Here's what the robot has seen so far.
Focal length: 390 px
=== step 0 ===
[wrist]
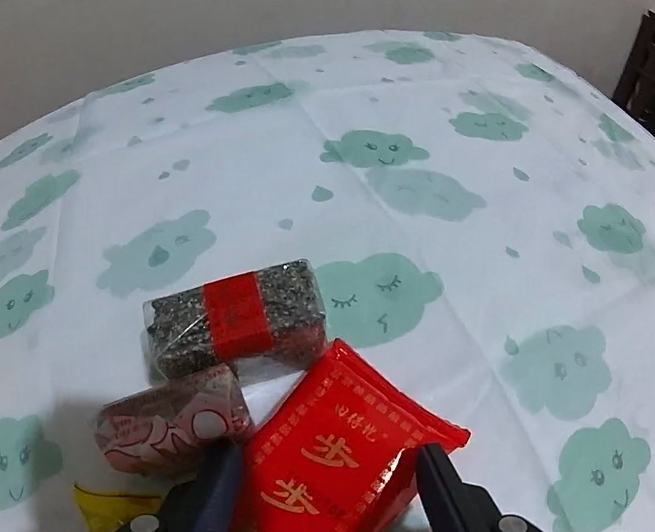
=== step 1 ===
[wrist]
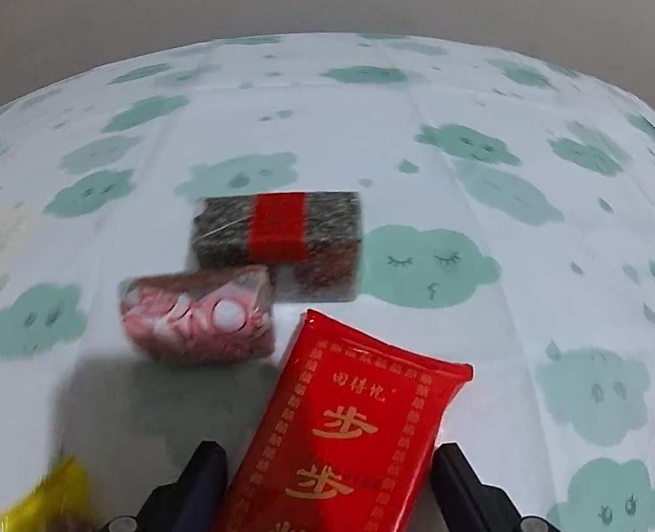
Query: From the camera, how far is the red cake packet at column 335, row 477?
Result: 9.6 centimeters
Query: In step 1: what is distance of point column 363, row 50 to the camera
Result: 35.3 centimeters
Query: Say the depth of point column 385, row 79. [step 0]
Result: 32.3 centimeters
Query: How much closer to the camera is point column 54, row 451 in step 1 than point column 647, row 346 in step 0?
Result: 4.7 centimeters
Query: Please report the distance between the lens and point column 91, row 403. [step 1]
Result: 12.4 centimeters
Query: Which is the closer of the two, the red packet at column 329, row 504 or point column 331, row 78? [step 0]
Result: The red packet at column 329, row 504
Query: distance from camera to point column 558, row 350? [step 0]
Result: 15.5 centimeters
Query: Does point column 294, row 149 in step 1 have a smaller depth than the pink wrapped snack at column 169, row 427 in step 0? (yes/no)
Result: No
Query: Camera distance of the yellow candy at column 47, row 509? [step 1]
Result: 8.2 centimeters
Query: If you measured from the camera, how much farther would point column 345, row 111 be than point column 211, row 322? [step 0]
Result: 15.7 centimeters
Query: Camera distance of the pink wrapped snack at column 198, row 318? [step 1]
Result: 11.3 centimeters
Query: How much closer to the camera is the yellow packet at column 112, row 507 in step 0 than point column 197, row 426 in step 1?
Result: 3.7 centimeters
